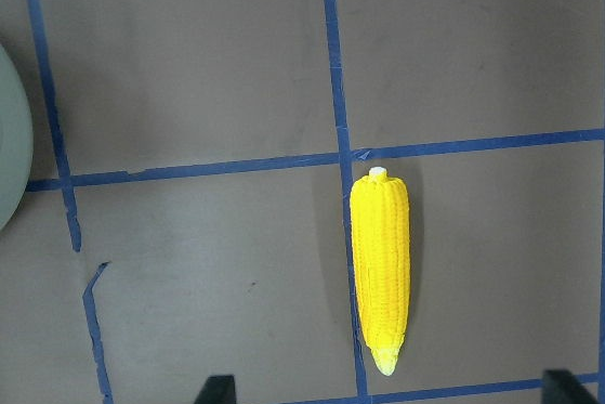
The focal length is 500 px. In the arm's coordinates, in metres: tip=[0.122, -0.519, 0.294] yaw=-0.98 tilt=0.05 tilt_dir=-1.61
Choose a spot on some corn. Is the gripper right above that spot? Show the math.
Corn: at (379, 200)
Going straight down, the gripper lands at: (353, 231)
Offset right in the picture ≈ 0.021 m
Offset up in the picture ≈ 0.027 m
Picture right, in the arm's axes = (cos(yaw), sin(yaw)) = (cos(-0.98), sin(-0.98)) = (0.557, -0.830)
Picture up, in the arm's axes = (-sin(yaw), cos(yaw)) = (0.830, 0.557)
Move = offset right × picture right + offset up × picture up = 0.021 × (0.557, -0.830) + 0.027 × (0.830, 0.557) = (0.034, -0.002) m
Target = tip + move = (0.122, -0.519) + (0.034, -0.002) = (0.156, -0.521) m
Distance to move = √(0.034² + (-0.002)²) = 0.034 m
Lined up (within 0.02 m)? 0.034 ≥ 0.02, so no
